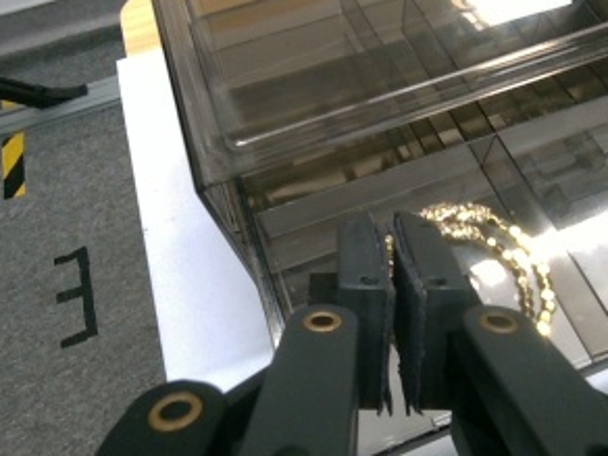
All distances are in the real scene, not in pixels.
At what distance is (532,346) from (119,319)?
0.932 metres

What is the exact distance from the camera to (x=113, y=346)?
87.5 cm

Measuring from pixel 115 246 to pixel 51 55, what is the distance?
25.50 inches

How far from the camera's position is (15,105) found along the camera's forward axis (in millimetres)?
1191

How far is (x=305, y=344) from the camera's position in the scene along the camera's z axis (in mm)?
68

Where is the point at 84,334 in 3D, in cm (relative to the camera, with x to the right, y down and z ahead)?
(-42.0, 20.4, 89.6)

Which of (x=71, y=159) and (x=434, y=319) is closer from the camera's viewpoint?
(x=434, y=319)

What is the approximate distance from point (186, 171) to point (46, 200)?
3.144 ft

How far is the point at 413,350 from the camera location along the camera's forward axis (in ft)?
0.267

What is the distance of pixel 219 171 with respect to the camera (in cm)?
11.3

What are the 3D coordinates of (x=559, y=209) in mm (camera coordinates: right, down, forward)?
(121, -9, 205)

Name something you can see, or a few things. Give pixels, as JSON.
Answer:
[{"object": "gold bead bracelet", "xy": [500, 248]}]

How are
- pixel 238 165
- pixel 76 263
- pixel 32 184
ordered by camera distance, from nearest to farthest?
pixel 238 165, pixel 76 263, pixel 32 184

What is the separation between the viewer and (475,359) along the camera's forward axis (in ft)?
0.213

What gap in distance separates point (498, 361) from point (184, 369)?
0.161m

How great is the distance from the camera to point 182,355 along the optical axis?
0.654 ft

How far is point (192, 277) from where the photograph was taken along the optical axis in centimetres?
21.5

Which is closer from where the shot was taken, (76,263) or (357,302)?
(357,302)
